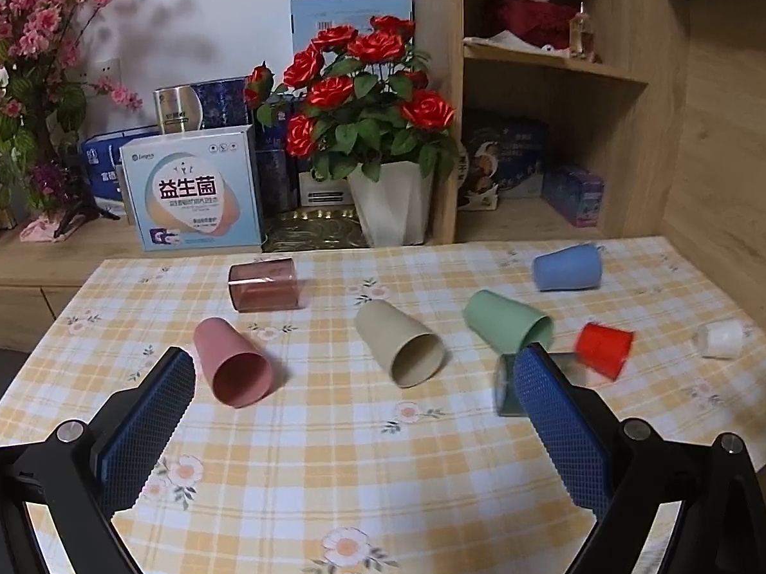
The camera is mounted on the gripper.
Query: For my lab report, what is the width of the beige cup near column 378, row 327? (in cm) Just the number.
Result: 6.1
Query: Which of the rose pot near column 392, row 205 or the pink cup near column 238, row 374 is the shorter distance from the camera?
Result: pink cup
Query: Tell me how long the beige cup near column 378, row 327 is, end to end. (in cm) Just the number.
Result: 11.8
